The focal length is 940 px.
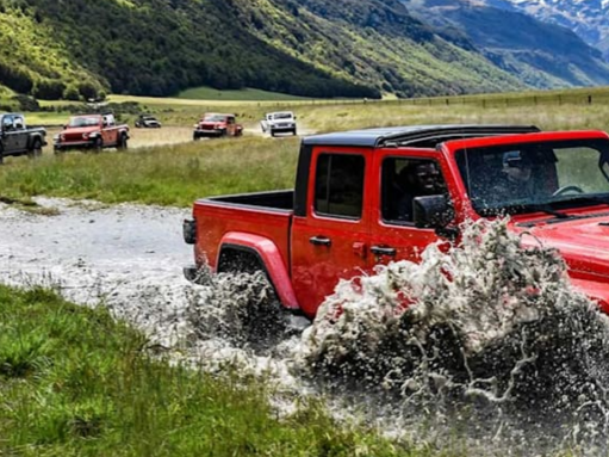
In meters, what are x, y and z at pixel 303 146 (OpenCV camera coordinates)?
(-0.01, -0.73, 8.37)

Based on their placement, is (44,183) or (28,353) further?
(44,183)

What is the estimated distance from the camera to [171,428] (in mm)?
5731

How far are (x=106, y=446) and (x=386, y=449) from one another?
1612 mm

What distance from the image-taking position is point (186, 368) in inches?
276

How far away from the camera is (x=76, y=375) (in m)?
6.75

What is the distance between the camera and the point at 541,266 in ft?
19.3

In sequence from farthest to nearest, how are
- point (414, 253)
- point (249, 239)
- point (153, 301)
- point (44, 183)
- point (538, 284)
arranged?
point (44, 183) → point (153, 301) → point (249, 239) → point (414, 253) → point (538, 284)

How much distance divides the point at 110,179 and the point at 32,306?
1645 cm

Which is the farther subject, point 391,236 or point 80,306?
point 80,306

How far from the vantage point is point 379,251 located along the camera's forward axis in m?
7.36

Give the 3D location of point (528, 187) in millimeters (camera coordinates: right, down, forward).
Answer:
(1742, -314, 7226)

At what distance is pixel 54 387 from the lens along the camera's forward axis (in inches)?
261

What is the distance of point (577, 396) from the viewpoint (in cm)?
602

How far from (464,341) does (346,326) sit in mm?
1131

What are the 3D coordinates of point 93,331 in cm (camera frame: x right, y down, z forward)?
(-179, 87, 812)

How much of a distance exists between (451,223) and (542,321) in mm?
1160

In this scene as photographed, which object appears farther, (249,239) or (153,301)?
(153,301)

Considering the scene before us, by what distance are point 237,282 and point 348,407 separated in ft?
7.78

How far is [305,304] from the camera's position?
8.29 meters

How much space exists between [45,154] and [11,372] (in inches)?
1385

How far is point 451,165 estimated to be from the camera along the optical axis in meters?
7.01

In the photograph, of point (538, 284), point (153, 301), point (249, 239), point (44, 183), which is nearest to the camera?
point (538, 284)
